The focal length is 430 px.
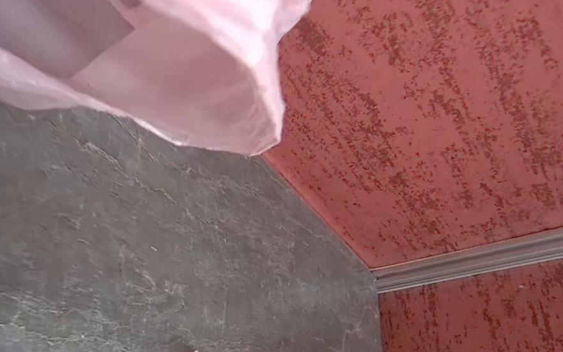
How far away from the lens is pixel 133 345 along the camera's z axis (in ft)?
1.014

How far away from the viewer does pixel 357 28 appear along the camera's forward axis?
19.82 inches

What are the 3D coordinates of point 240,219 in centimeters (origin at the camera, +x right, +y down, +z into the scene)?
(-5.0, 4.8, 50.4)

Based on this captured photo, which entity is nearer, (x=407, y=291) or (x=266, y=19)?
(x=266, y=19)

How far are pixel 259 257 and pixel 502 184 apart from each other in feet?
1.227

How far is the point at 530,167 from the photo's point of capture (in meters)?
0.672

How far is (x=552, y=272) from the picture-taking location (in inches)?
30.95

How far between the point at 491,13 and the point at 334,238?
343 millimetres

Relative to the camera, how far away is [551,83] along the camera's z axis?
567mm

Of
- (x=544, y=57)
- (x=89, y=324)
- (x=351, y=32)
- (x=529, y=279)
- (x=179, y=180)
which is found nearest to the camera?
(x=89, y=324)

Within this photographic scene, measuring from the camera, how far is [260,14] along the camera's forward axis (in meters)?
0.122

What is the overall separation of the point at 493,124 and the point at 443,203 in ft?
0.503

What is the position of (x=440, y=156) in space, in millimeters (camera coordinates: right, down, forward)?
(198, -17, 653)

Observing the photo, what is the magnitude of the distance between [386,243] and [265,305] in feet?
1.256

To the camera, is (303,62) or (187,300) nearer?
(187,300)

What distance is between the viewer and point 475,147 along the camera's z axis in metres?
0.640

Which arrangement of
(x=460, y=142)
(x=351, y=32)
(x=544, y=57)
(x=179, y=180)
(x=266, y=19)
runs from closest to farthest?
(x=266, y=19), (x=179, y=180), (x=351, y=32), (x=544, y=57), (x=460, y=142)

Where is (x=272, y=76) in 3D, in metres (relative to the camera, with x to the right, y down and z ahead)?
(-0.004, -0.027, 0.140)

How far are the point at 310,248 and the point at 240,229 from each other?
17.2cm

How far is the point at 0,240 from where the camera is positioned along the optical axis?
24.1 cm

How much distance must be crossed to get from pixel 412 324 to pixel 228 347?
1.697 ft

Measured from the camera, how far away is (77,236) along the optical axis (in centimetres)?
29.6

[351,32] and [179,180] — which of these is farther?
[351,32]
